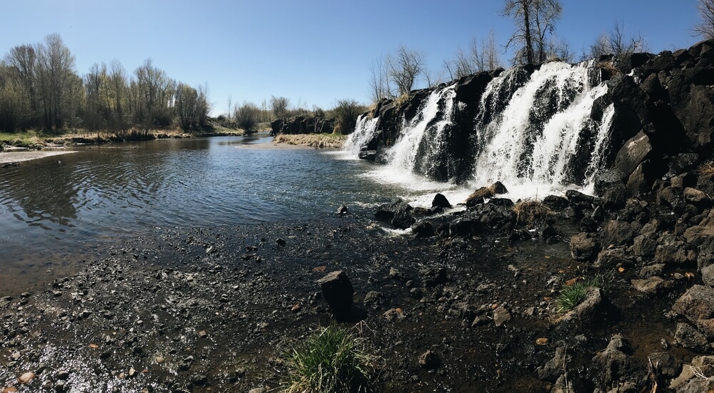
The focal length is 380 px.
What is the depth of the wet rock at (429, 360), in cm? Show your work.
Edge pixels: (418, 361), (441, 361)
Real size ≈ 33.7 cm
Apparent size = 441 - 418 = 23 px
Depth = focal length · real size / apparent size = 380 · 33.7 / 23 = 556.8 cm
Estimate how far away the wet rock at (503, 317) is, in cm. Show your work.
Edge pixels: (493, 321), (508, 311)
Real size ≈ 31.9 cm
Apparent size = √((508 - 493)² + (321 - 311)²) = 18 px
Depth = focal length · real size / apparent size = 380 · 31.9 / 18 = 673.4 cm
